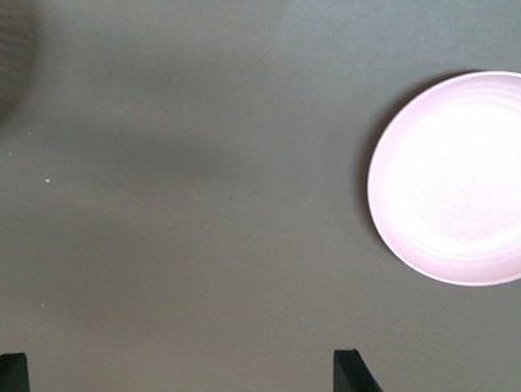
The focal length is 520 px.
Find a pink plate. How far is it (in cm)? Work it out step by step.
Position in the image: (486, 179)
Edges: (486, 72), (486, 284)
Apparent span = 284 − 72 = 212 px
Physical span ≈ 19.5 cm
Depth = focal length × physical span ÷ apparent span = 520 × 19.5 ÷ 212 = 47.8 cm
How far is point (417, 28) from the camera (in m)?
0.44
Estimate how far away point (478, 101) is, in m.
0.44
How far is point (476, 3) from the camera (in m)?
0.43
